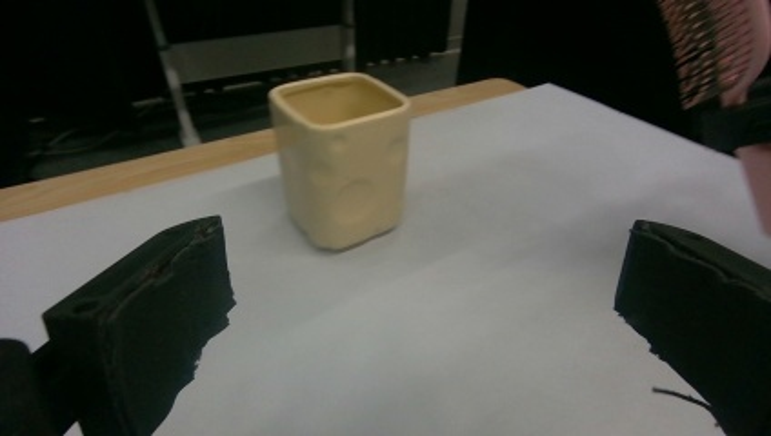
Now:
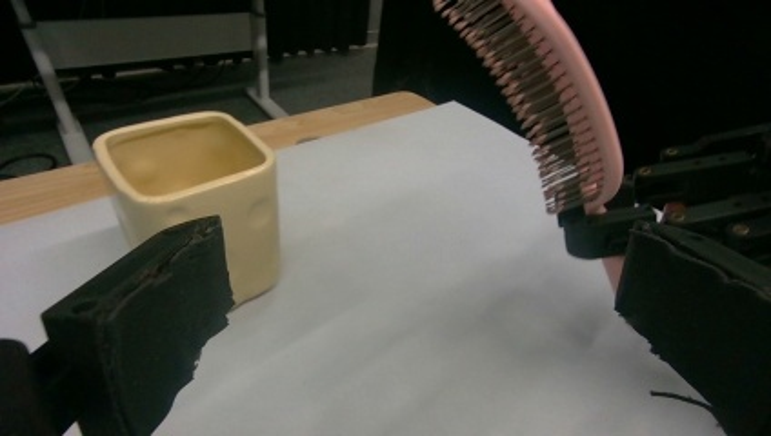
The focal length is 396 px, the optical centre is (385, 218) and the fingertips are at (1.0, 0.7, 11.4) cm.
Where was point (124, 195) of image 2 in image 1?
[300, 125]
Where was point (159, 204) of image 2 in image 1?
[327, 130]
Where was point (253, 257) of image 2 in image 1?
[386, 192]
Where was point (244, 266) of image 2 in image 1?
[378, 200]
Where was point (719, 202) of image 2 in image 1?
out of view
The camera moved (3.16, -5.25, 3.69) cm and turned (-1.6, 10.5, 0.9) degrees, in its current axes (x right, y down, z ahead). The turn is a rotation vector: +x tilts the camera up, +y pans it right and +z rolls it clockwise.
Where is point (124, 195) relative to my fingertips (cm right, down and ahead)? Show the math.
In image 1: (300, 125)
Lens distortion: small
Corrected for the turn = (300, 125) rotated by (1.6, -10.5, -0.9) degrees = (217, 109)
Parallax in x = 217 - 124 = 93 px
Pixels from centre = 217 - 385 = -168 px
Depth = (focal length * move right - pixels from centre * move ahead) / parallax = (396 * 3.16 - (-168) * 3.69) / 93 = (1251.36 - (-619.92)) / 93 = 1871.28 / 93 = 20.1 cm
Right of the camera: about -13.4 cm
Down from the camera: about -1.2 cm
From the fingertips = (right, down, depth) - fingertips = (-13.4, -1.2, 20.1) - (1.0, 0.7, 11.4) = (-14.4, -1.9, 8.7) cm
Would closing now pinch that exact spot? no
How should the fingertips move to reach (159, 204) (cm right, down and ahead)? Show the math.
In image 1: (327, 130)
Lens distortion: small
Corrected for the turn = (327, 130) rotated by (1.6, -10.5, -0.9) degrees = (248, 116)
Parallax in x = 248 - 159 = 89 px
Pixels from centre = 248 - 385 = -137 px
Depth = (focal length * move right - pixels from centre * move ahead) / parallax = (396 * 3.16 - (-137) * 3.69) / 89 = (1251.36 - (-505.53)) / 89 = 1756.89 / 89 = 19.7 cm
Right of the camera = (x - centre x) * depth / focal length = (159 - 385) * 19.7 / 396 = -11.2 cm
Down from the camera = (y - centre y) * depth / focal length = (204 - 218) * 19.7 / 396 = -0.7 cm
From the fingertips = (right, down, depth) - fingertips = (-11.2, -0.7, 19.7) - (1.0, 0.7, 11.4) = (-12.2, -1.4, 8.3) cm
Would closing now pinch that exact spot? no
